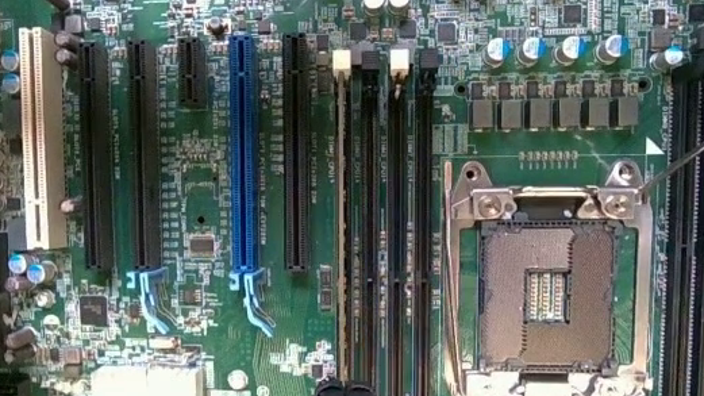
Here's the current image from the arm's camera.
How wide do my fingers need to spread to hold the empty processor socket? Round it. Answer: 5 centimeters
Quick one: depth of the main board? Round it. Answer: 22 centimeters
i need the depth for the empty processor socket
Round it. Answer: 20 centimeters
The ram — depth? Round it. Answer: 21 centimeters
